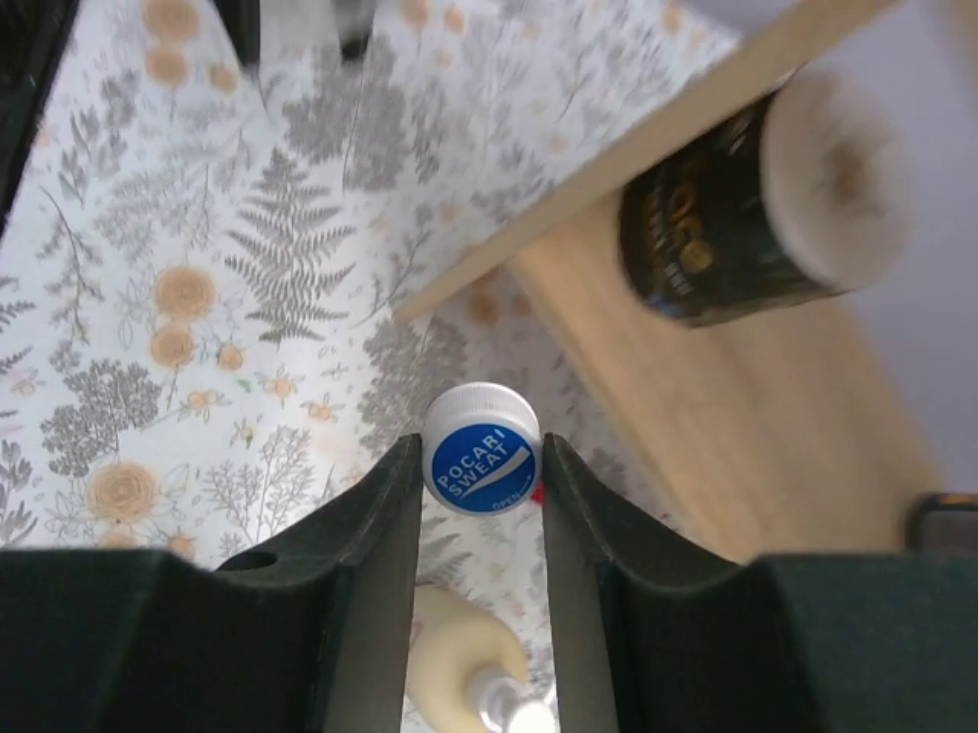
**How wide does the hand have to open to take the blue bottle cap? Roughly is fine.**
Best guess: 3 cm.

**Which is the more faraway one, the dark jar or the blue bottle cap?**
Looks like the dark jar.

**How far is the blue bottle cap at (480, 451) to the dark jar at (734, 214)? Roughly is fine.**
~18 cm

